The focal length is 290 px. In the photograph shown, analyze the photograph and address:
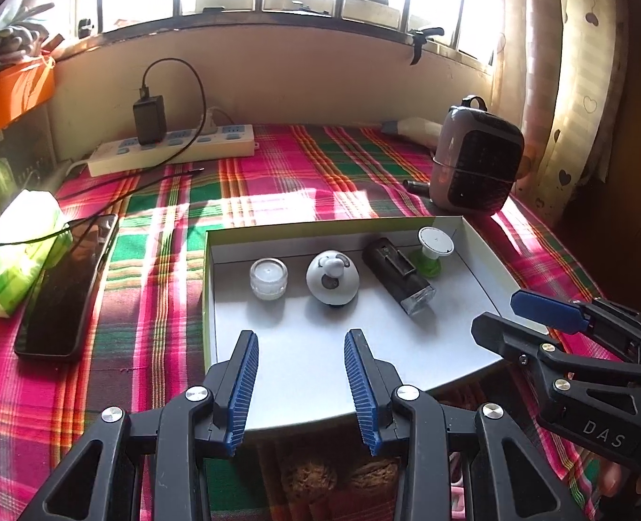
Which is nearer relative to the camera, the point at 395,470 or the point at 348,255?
the point at 395,470

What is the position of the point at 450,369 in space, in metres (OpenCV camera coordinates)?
(0.094, 0.077, 0.183)

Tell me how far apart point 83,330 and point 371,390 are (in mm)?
202

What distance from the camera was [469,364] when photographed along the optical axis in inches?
7.36

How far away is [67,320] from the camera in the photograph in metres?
0.15

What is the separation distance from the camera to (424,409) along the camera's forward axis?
2.78 inches

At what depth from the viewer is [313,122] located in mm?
511

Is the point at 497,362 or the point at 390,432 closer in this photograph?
the point at 390,432

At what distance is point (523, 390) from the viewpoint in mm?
174

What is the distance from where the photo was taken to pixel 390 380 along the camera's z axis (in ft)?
0.28

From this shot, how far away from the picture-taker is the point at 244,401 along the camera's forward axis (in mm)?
83

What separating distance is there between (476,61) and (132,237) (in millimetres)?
751

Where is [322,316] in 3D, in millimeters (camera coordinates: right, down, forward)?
(2, 40, 204)

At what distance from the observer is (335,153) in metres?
0.42

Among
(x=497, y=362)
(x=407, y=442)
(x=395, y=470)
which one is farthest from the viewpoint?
(x=497, y=362)

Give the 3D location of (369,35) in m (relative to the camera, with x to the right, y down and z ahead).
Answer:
(0.098, -0.412, 0.409)

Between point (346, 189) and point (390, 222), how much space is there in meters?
0.11

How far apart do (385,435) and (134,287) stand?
0.704 feet

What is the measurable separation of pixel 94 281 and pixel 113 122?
0.36 meters

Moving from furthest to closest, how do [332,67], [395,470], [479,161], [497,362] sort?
1. [332,67]
2. [479,161]
3. [497,362]
4. [395,470]

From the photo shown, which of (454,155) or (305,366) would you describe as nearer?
(305,366)

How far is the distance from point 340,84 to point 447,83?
25.2cm

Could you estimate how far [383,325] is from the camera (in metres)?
0.20
